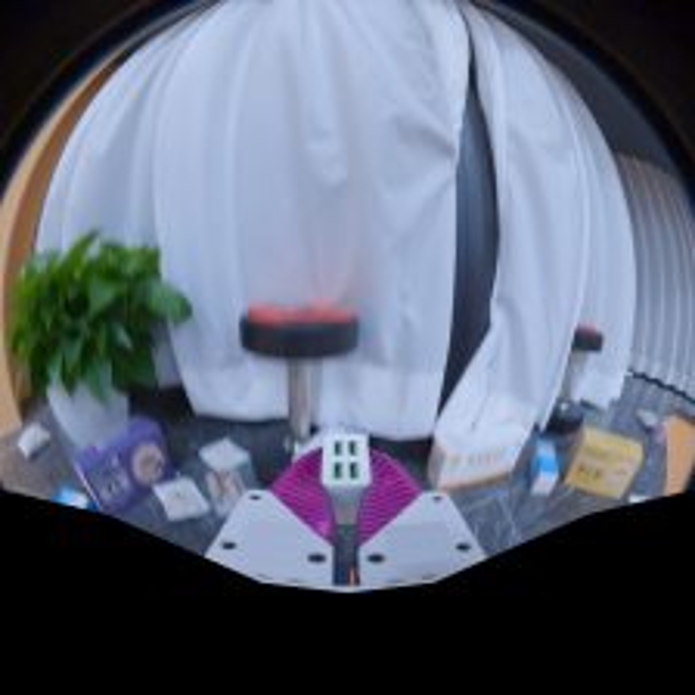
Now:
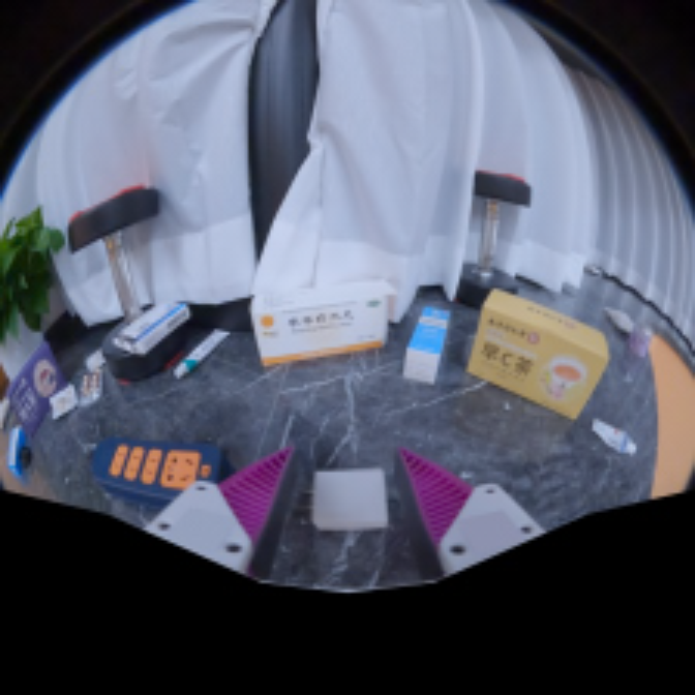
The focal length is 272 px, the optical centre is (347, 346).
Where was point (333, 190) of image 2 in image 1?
[502, 356]
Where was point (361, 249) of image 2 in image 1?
[509, 401]
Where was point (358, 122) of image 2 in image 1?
[529, 302]
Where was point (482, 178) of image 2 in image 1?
[579, 337]
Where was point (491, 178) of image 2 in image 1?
[585, 336]
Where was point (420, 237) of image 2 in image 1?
[545, 392]
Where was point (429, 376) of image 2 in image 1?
[545, 490]
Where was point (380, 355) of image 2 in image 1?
[513, 478]
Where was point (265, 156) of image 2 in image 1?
[461, 318]
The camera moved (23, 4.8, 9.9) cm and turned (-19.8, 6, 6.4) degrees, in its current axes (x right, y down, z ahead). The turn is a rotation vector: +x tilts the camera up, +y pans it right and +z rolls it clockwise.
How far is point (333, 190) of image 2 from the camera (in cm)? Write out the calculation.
Match in image 1: (502, 356)
Lens distortion: too large to triangulate
Depth ≈ 31.0 cm
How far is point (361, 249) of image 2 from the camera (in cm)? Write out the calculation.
Match in image 1: (509, 401)
Lens distortion: too large to triangulate
Depth ≈ 35.7 cm
